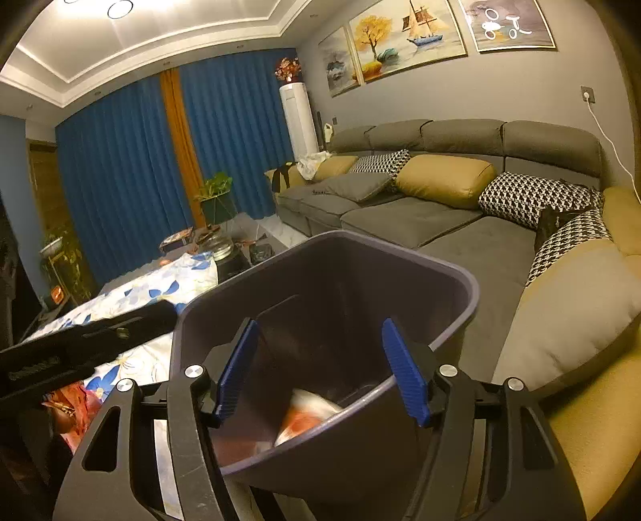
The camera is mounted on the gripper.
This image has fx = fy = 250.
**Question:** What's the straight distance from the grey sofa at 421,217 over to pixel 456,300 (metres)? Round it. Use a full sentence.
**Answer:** A string stretched from the grey sofa at 421,217 to pixel 456,300 would measure 1.12 m.

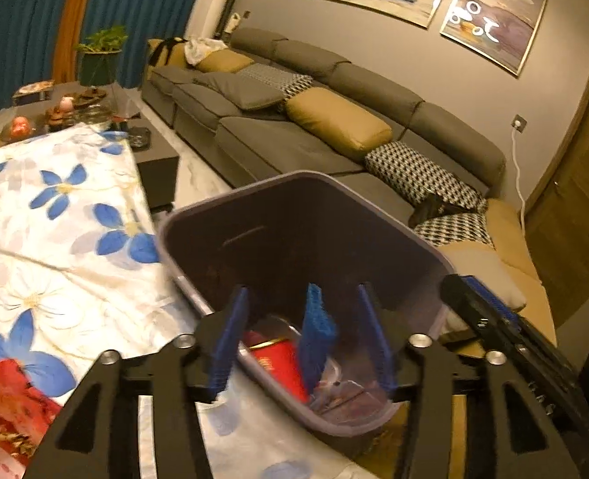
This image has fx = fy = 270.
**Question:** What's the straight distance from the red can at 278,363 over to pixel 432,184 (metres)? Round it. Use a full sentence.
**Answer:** A string stretched from the red can at 278,363 to pixel 432,184 would measure 1.16 m.

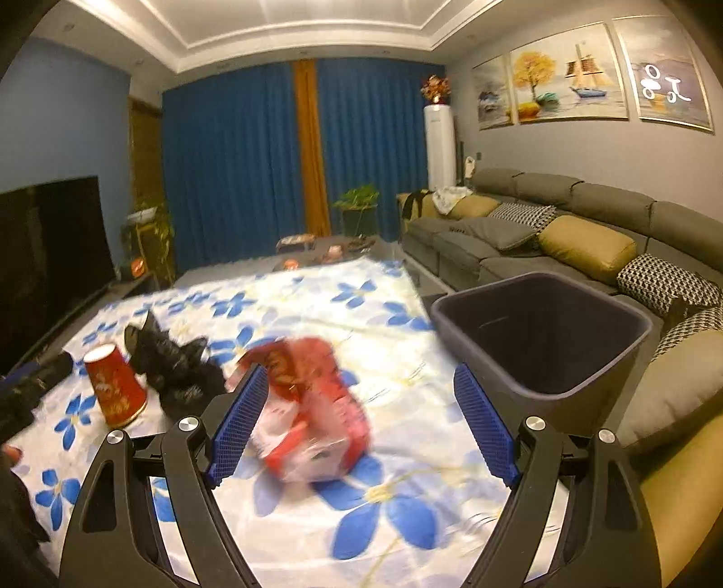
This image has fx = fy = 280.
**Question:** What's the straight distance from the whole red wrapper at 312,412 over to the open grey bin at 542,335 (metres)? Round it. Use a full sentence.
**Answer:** A string stretched from the whole red wrapper at 312,412 to the open grey bin at 542,335 would measure 0.39 m.

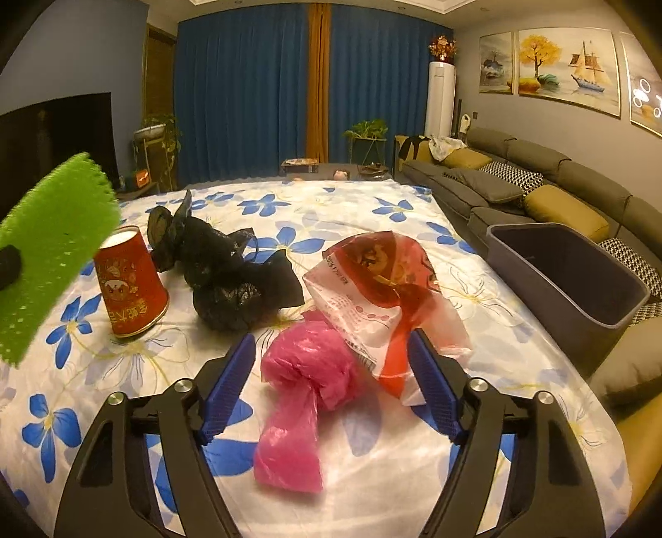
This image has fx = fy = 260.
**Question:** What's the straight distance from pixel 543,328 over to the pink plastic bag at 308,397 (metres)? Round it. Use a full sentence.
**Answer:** A string stretched from pixel 543,328 to the pink plastic bag at 308,397 would measure 0.25 m.

